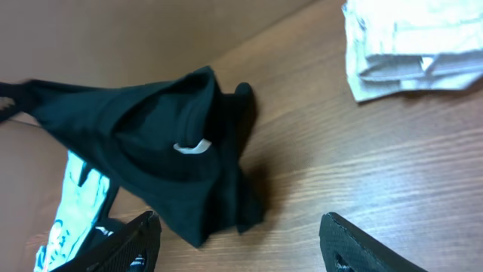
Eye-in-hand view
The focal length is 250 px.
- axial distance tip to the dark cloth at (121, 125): 15.8 centimeters
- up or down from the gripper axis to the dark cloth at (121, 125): down
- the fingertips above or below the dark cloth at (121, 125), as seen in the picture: below
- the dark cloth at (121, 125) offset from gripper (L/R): left: 12.1 centimeters
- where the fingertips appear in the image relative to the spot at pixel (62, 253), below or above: above
